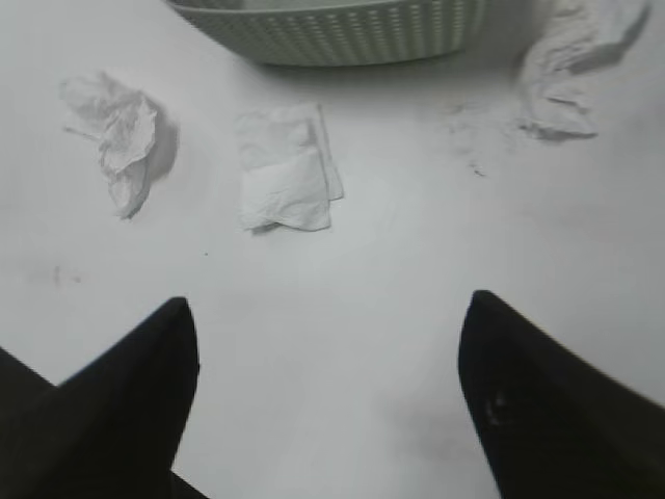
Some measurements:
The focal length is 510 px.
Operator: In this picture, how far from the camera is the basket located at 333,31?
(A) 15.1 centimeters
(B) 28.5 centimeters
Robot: B
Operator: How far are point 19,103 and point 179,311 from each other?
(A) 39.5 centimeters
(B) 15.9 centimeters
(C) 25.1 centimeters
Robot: A
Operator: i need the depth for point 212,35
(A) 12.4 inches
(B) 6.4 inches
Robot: A
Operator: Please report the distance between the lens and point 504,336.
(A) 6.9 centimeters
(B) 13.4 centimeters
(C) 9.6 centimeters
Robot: C
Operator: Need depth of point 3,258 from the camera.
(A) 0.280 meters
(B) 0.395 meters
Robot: B
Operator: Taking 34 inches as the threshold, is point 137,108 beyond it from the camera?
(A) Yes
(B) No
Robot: B
